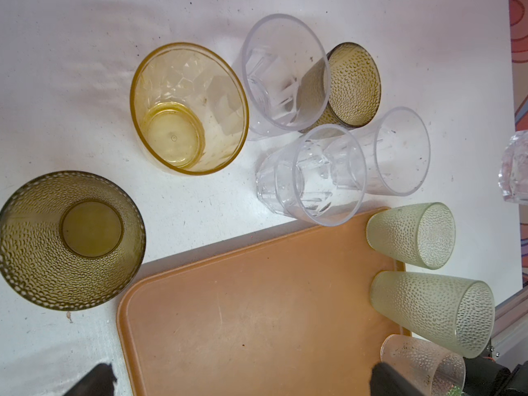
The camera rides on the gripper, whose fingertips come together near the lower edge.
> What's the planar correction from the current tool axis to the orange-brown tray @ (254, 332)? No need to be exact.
It's 0.02 m right and 0.16 m down in the gripper's frame.
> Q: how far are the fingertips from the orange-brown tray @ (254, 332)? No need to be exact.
That's about 0.23 m.
